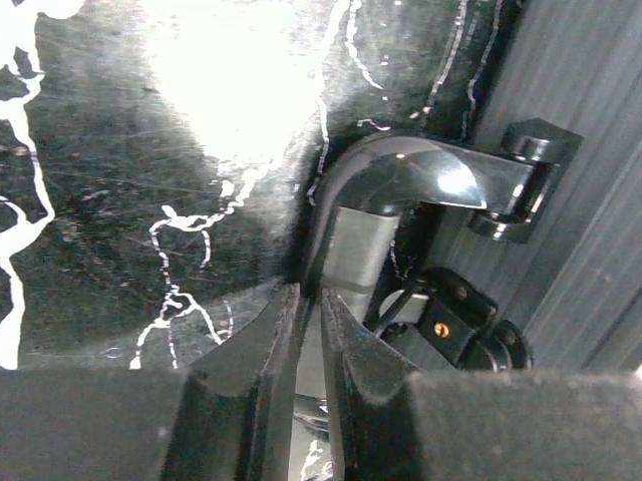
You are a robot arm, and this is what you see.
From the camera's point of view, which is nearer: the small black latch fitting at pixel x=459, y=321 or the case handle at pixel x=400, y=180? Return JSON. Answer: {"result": "case handle"}
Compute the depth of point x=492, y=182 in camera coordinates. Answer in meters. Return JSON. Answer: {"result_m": 0.128}
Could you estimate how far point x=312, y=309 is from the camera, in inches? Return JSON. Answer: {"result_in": 6.1}
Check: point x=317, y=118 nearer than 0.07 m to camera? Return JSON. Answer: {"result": false}
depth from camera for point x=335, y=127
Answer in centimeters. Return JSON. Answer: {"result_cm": 13.5}
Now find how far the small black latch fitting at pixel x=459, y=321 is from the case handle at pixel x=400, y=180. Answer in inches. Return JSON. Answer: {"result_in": 2.4}
